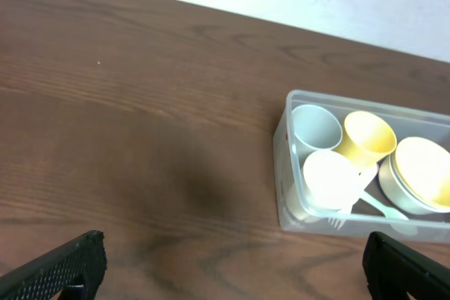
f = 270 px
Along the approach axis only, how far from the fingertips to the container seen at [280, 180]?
Approximately 25.1 cm.
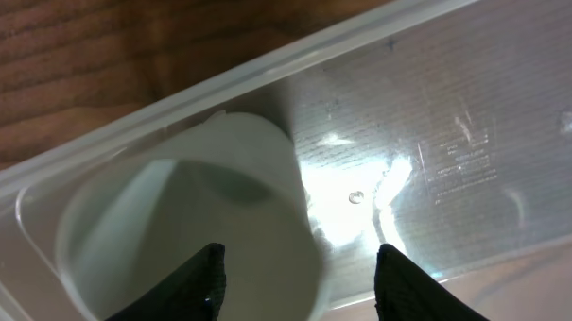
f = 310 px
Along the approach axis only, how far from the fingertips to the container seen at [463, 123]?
Approximately 8.1 cm.
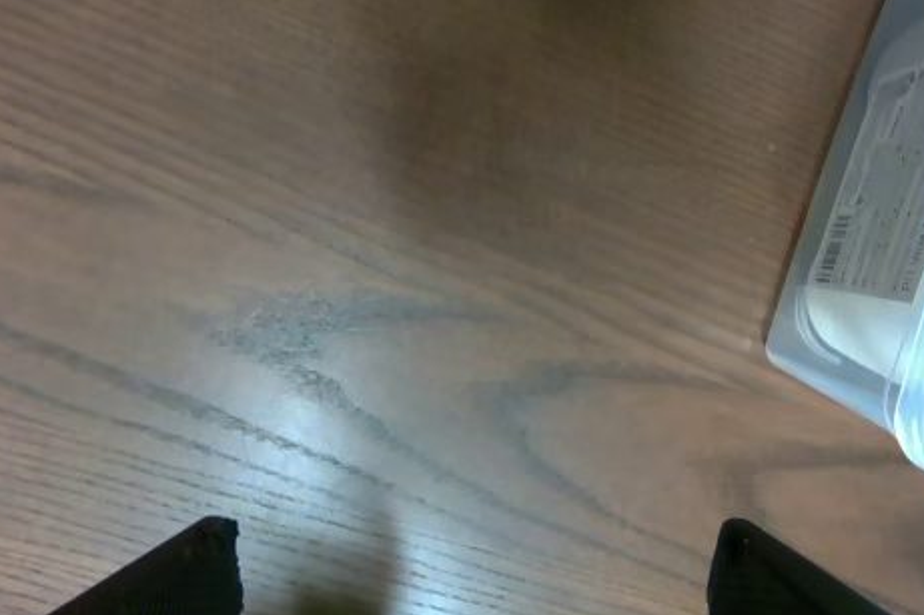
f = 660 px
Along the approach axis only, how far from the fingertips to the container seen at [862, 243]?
Approximately 13.5 cm.
